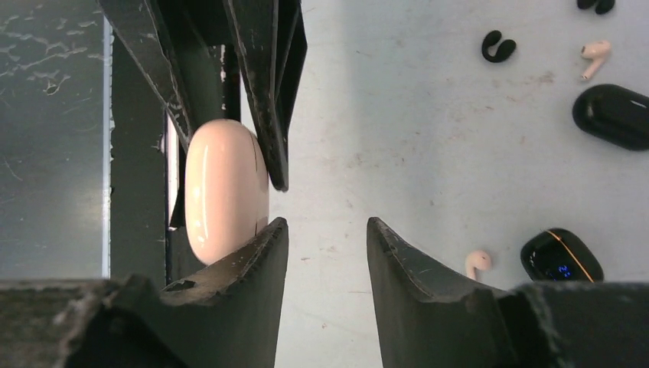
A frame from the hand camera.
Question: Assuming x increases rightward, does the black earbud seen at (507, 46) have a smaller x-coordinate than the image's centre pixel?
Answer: No.

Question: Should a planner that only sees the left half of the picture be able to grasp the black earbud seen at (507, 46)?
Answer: No.

